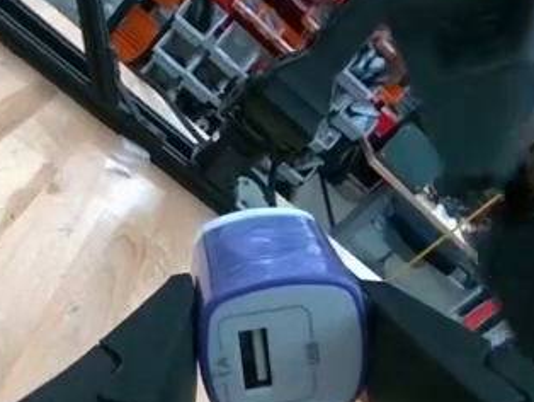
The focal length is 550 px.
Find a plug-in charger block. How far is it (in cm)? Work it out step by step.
Pixel: (274, 322)
Edge pixels: (197, 321), (367, 310)
Size in the image = sqrt((367 - 197)**2 + (321 - 310)**2) = 170 px
Actual size ~ 2.7 cm
Depth = focal length * actual size / size in the image = 550 * 2.7 / 170 = 8.7 cm
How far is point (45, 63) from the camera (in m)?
0.527
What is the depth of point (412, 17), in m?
0.160
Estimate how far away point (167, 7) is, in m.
2.347
